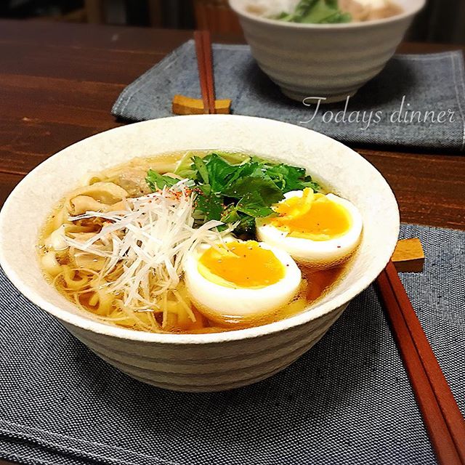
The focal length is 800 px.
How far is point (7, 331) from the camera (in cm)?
39.7
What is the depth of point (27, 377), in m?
0.373
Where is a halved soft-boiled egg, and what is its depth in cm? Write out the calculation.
Position in the image: (240, 280)
Edge pixels: (185, 280), (300, 278)
Size in the image = sqrt((300 - 185)**2 + (280 - 278)**2) = 115 px
Physical size ~ 5.3 cm
Distance = focal length * physical size / size in the image = 800 * 5.3 / 115 = 36.9 cm
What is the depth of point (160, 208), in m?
0.396
